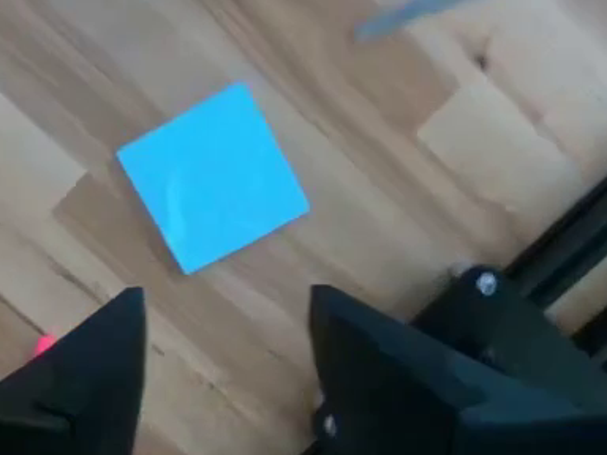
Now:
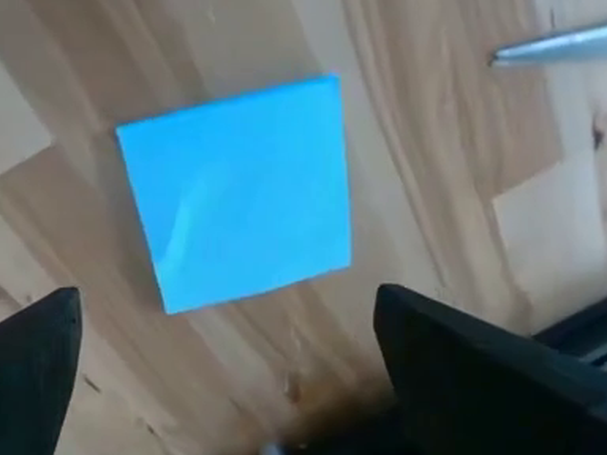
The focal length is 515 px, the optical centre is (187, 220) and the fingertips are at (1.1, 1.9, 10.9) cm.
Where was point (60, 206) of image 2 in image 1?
[99, 213]
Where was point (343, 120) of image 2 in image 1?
[259, 109]
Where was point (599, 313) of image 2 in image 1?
[586, 202]
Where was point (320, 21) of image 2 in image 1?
[218, 52]
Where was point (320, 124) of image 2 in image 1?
[242, 114]
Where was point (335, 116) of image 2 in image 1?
[252, 108]
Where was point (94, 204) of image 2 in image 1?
[118, 207]
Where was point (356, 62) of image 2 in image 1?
[254, 68]
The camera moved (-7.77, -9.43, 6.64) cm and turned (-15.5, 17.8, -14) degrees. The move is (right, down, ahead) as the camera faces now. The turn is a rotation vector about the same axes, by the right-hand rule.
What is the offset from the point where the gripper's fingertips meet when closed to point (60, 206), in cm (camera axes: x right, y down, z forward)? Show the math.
In image 1: (99, 213)
Lens distortion: small
Without the rotation = (99, 213) rotated by (15.5, -17.8, 14) degrees = (-66, 14)
Shift in y = 14 - 206 = -192 px
Pixels from centre = 14 - 220 = -206 px
Depth = (focal length * move down - pixels from centre * move ahead) / shift = (515 * (-9.43) - (-206) * 6.64) / (-192) = (-4856.45 - (-1367.84)) / (-192) = -3488.61 / (-192) = 18.2 cm
Right of the camera = (x - centre x) * depth / focal length = (60 - 187) * 18.2 / 515 = -4.5 cm
Down from the camera = (y - centre y) * depth / focal length = (206 - 220) * 18.2 / 515 = -0.5 cm
From the fingertips = (right, down, depth) - fingertips = (-4.5, -0.5, 18.2) - (1.1, 1.9, 10.9) = (-5.6, -2.4, 7.3) cm
Between the fingers? no
